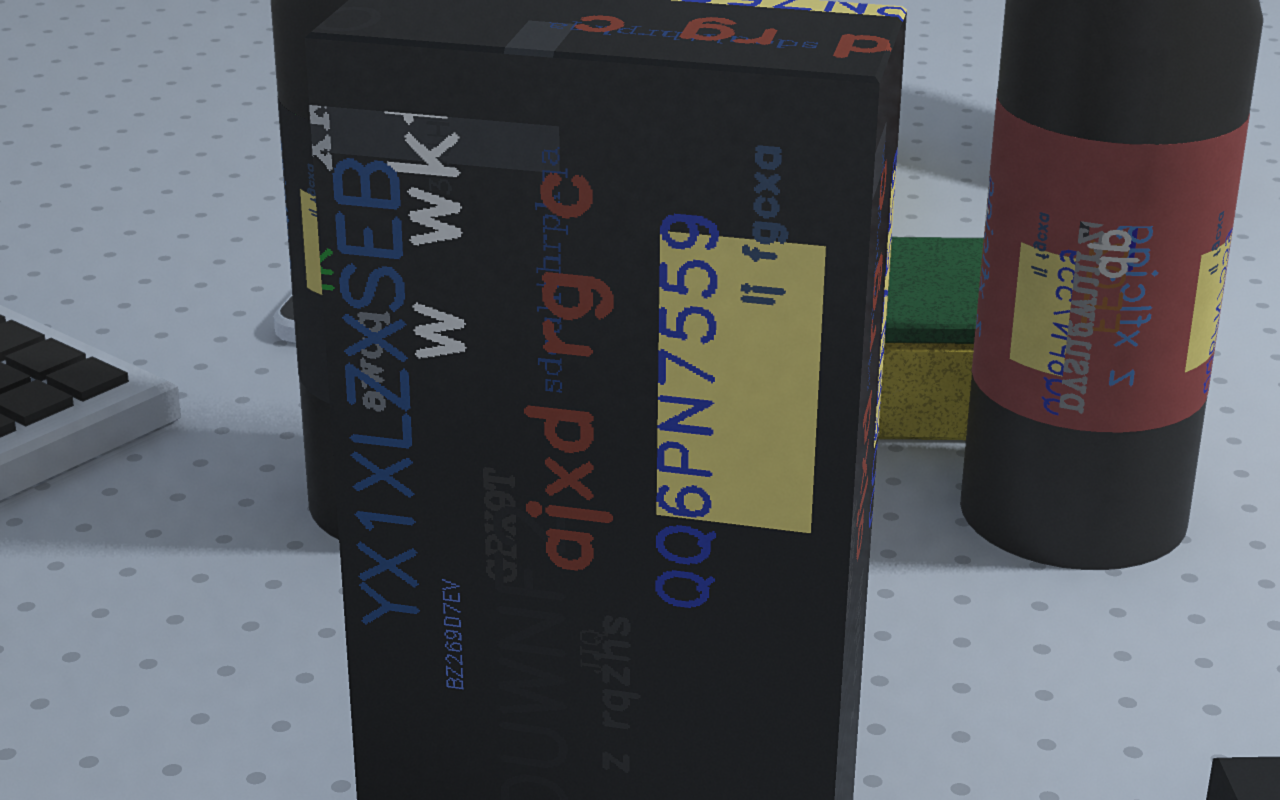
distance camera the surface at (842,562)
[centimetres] about 35.1 centimeters
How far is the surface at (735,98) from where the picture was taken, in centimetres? about 31.8 centimeters
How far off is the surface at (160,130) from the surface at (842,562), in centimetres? about 52.9 centimeters
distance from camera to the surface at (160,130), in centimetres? about 81.4 centimeters
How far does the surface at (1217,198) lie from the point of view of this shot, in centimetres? about 49.8 centimeters
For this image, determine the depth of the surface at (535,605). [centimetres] about 36.9 centimeters
